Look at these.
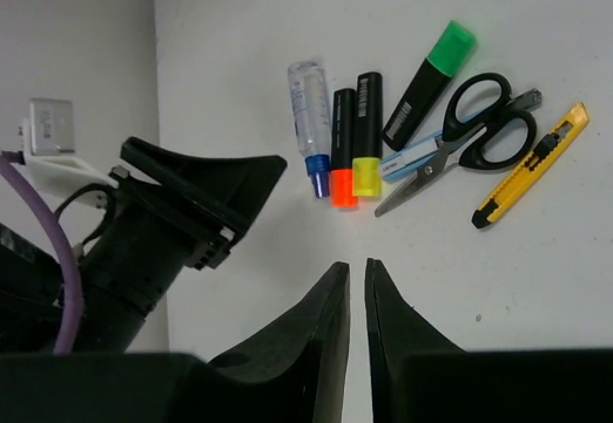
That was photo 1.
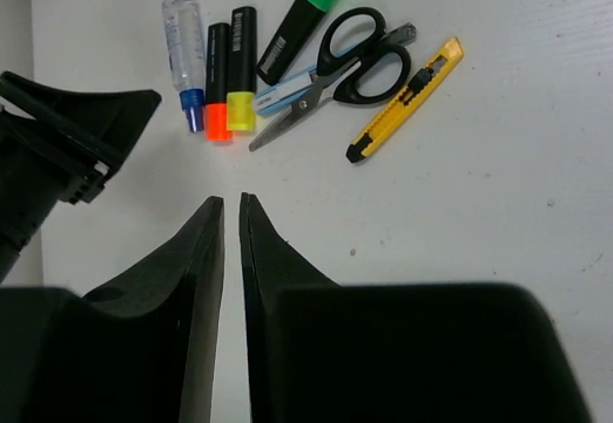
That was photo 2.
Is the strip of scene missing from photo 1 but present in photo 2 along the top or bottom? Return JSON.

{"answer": "bottom"}

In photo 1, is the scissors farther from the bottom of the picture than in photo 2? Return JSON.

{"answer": "no"}

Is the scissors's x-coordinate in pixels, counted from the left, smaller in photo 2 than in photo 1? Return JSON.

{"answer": "yes"}

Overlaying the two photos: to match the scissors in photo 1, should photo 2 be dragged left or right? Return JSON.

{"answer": "right"}

